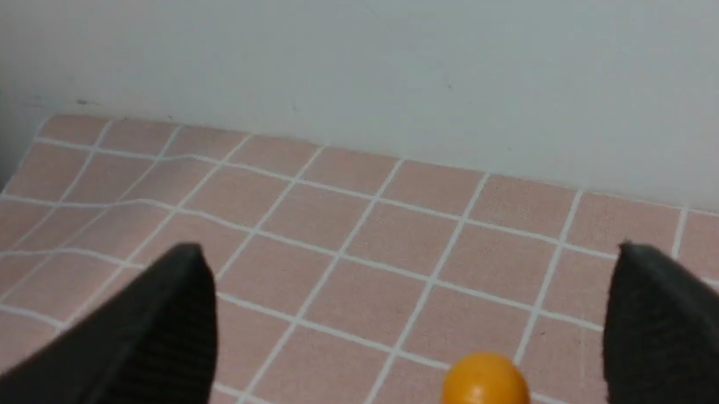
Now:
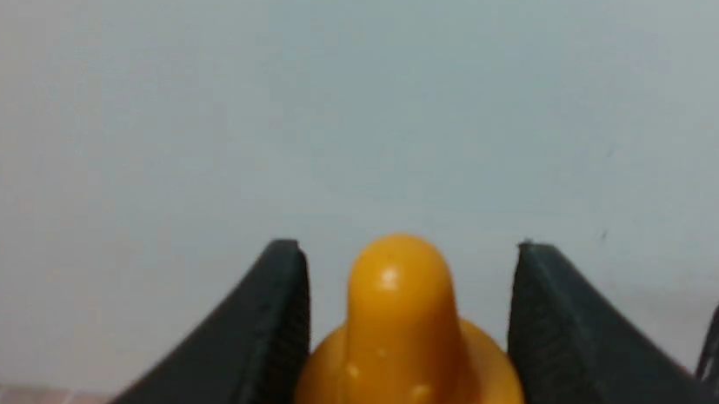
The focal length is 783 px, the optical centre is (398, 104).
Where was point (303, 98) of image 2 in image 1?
out of view
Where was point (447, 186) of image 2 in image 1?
out of view
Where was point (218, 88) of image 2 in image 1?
out of view
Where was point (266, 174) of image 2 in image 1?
out of view
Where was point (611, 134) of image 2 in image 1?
out of view
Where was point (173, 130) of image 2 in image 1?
out of view
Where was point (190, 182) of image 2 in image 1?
out of view
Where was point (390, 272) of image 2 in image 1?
moved
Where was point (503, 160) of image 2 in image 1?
out of view
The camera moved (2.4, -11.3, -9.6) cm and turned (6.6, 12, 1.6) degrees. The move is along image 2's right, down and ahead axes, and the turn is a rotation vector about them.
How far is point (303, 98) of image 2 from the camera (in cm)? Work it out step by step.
In image 1: out of view, so can't triangulate
Depth by eye ~ 38.4 cm
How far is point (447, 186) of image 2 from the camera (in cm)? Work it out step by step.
In image 1: out of view, so can't triangulate
Depth by eye ~ 39.5 cm
